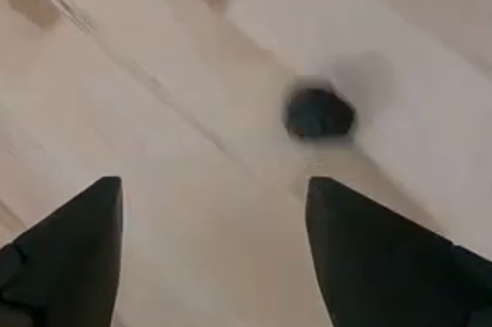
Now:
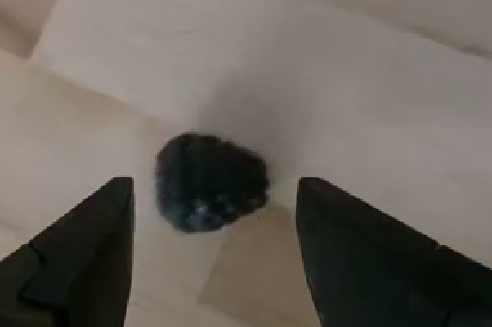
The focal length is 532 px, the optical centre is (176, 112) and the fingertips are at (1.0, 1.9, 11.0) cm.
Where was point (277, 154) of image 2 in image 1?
[364, 112]
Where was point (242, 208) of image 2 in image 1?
[338, 131]
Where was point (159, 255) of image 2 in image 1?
[271, 153]
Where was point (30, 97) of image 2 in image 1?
[207, 33]
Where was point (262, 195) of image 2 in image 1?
[349, 131]
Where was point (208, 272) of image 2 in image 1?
[299, 171]
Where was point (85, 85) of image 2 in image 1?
[249, 36]
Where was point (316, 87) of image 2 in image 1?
[399, 79]
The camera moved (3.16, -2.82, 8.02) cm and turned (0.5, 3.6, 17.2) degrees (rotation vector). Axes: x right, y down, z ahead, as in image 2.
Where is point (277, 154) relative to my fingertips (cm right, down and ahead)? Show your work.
Same point in image 1: (364, 112)
Lens distortion: small
With the camera's turn undone = (364, 112) rotated by (-0.5, -3.6, -17.2) degrees = (320, 67)
Shift in y = 67 - 154 = -87 px
Pixels from centre = 67 - 112 = -45 px
Depth = (focal length * move down - pixels from centre * move ahead) / shift = (532 * (-2.82) - (-45) * 8.02) / (-87) = (-1500.24 - (-360.9)) / (-87) = -1139.34 / (-87) = 13.1 cm
Right of the camera = (x - centre x) * depth / focal length = (277 - 176) * 13.1 / 532 = 2.5 cm
Down from the camera = (y - centre y) * depth / focal length = (154 - 112) * 13.1 / 532 = 1.0 cm
Offset = (right, down, depth) - fingertips = (2.5, 1.0, 13.1) - (1.0, 1.9, 11.0) = (1.5, -0.9, 2.1) cm
Is that point where the fingertips would close? no
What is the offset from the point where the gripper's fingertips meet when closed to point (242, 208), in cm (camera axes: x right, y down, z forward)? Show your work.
Same point in image 1: (338, 131)
Lens distortion: small
With the camera's turn undone = (338, 131) rotated by (-0.5, -3.6, -17.2) degrees = (302, 92)
Shift in y = 92 - 208 = -116 px
Pixels from centre = 92 - 112 = -20 px
Depth = (focal length * move down - pixels from centre * move ahead) / shift = (532 * (-2.82) - (-20) * 8.02) / (-116) = (-1500.24 - (-160.4)) / (-116) = -1339.84 / (-116) = 11.6 cm
Right of the camera = (x - centre x) * depth / focal length = (242 - 176) * 11.6 / 532 = 1.4 cm
Down from the camera = (y - centre y) * depth / focal length = (208 - 112) * 11.6 / 532 = 2.1 cm
Offset = (right, down, depth) - fingertips = (1.4, 2.1, 11.6) - (1.0, 1.9, 11.0) = (0.4, 0.2, 0.6) cm
Is that point where the fingertips would close? maybe
